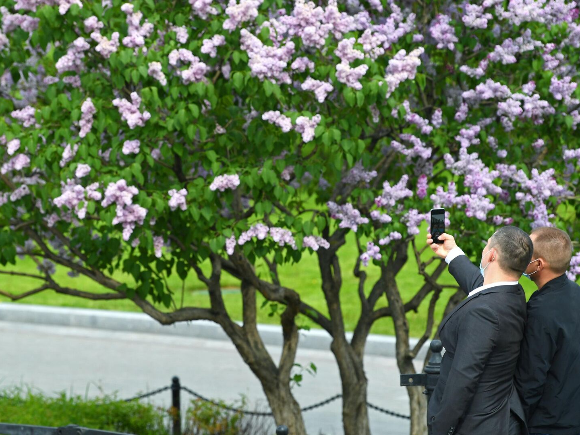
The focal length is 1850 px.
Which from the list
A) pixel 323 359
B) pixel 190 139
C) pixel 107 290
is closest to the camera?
pixel 190 139

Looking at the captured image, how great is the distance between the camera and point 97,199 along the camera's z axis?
33.1 feet

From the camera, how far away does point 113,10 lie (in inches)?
417

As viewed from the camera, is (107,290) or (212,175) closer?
(212,175)

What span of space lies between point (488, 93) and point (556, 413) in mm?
3568

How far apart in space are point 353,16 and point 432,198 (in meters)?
1.16

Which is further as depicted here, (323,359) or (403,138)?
(323,359)

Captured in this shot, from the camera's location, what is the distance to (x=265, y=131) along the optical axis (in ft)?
34.8

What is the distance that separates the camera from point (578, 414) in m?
7.63

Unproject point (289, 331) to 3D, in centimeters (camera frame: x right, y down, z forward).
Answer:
(0, 87, 1409)

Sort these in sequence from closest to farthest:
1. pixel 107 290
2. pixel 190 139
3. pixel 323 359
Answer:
pixel 190 139
pixel 323 359
pixel 107 290

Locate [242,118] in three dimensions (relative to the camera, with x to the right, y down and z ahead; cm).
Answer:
(-28, -59, 1100)

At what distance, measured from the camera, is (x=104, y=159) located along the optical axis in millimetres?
11544

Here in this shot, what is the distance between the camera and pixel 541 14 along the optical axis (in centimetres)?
1064

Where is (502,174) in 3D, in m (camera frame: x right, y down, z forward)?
(1.28, -0.26, 11.13)

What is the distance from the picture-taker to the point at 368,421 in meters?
14.7

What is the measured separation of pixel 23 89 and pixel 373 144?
7.76 feet

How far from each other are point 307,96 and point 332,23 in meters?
0.73

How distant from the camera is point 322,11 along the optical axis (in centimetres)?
1017

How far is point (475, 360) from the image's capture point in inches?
271

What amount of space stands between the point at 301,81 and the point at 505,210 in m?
1.51

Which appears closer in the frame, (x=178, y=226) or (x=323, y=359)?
(x=178, y=226)

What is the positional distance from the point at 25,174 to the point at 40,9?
1.67m
